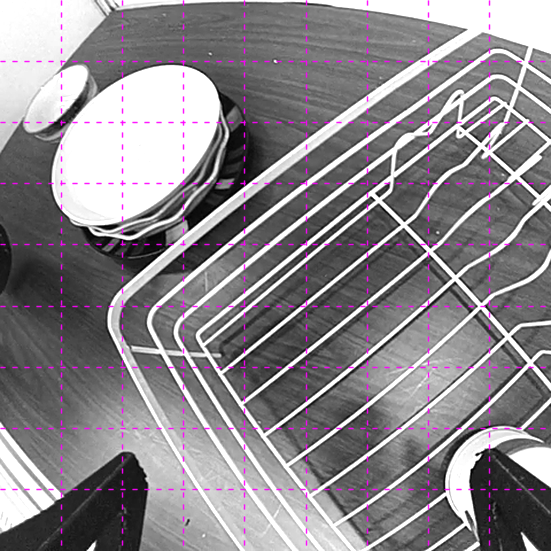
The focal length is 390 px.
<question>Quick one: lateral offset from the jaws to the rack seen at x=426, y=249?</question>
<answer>0.102 meters to the right.</answer>
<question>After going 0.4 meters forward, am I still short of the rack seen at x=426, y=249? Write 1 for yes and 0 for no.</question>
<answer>0</answer>
